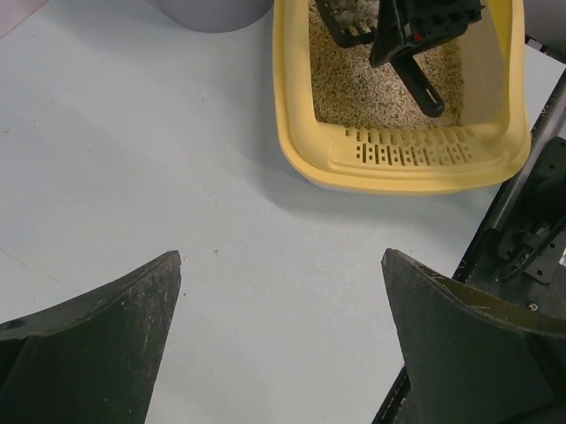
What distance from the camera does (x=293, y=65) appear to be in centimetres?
36.7

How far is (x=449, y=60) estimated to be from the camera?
0.485 m

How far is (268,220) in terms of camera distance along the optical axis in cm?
42.4

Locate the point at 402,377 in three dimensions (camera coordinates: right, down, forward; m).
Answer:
(0.127, 0.178, 0.374)

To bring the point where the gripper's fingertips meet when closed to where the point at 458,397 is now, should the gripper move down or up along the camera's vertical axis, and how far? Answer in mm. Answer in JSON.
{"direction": "down", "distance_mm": 28}

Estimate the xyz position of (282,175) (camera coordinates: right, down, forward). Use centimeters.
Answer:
(-0.5, -5.1, 44.3)

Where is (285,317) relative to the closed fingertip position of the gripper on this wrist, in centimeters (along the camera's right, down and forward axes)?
(0.1, 9.8, 24.1)

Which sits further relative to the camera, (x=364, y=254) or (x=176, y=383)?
(x=364, y=254)

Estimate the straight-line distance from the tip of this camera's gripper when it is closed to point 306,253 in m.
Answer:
0.266

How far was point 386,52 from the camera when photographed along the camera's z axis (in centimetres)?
35.4

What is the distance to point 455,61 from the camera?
1.590 feet

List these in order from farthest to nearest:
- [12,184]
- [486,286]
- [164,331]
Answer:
1. [12,184]
2. [486,286]
3. [164,331]

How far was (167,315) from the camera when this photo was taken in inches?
5.24

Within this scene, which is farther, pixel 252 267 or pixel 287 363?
pixel 252 267

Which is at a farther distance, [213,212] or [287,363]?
[213,212]

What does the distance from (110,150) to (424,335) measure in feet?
1.494

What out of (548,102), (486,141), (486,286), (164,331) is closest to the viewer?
(164,331)

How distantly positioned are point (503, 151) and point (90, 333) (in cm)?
39.2

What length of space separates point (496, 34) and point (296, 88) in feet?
0.852

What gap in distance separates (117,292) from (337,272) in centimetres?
33.1

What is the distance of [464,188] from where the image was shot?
0.354m

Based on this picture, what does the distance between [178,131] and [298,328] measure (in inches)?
11.64

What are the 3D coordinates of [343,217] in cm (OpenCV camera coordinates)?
(7.1, 0.4, 42.8)

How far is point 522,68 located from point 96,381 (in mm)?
464

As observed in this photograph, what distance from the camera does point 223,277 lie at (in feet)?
1.317

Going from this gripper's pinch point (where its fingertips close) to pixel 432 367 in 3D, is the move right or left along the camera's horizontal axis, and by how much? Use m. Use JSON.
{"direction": "right", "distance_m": 0.045}

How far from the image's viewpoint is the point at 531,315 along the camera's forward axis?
0.256 ft
